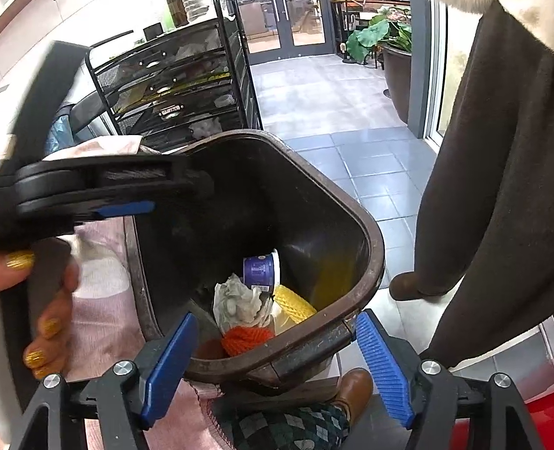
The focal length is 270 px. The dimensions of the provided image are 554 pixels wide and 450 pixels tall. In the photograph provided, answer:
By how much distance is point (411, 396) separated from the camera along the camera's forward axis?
5.9 centimetres

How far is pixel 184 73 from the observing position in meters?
0.530

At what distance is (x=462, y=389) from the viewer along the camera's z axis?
5.7 centimetres

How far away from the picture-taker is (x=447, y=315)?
0.460m

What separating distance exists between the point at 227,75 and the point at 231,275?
1.482 ft

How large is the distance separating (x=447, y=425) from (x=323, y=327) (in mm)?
128

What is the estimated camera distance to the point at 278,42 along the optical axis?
11.463 feet

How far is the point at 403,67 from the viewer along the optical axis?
138.7 cm

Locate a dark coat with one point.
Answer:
(532,173)

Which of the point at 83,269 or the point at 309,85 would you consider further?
the point at 309,85

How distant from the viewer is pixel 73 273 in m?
0.116

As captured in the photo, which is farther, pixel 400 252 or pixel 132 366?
pixel 400 252

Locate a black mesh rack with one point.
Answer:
(181, 81)

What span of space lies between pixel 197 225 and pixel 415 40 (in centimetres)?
141.5

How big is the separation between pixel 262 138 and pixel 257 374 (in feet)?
0.946

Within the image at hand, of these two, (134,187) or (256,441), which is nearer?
(134,187)

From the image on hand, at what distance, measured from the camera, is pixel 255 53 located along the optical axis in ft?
11.731

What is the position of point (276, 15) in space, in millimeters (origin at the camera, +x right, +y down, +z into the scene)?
(-10, -3141, 3126)

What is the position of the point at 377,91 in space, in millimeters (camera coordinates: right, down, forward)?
(960, -1310, 2264)
